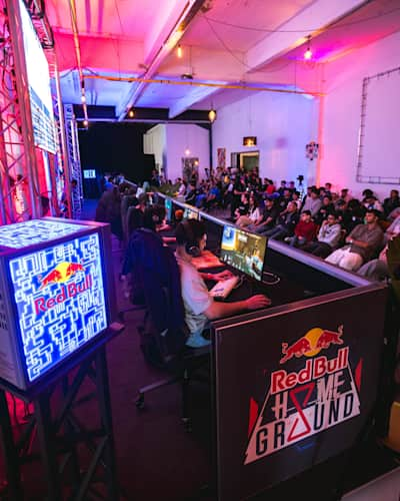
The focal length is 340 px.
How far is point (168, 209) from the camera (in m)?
5.88
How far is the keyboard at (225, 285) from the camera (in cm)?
259.6
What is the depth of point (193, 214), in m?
4.64
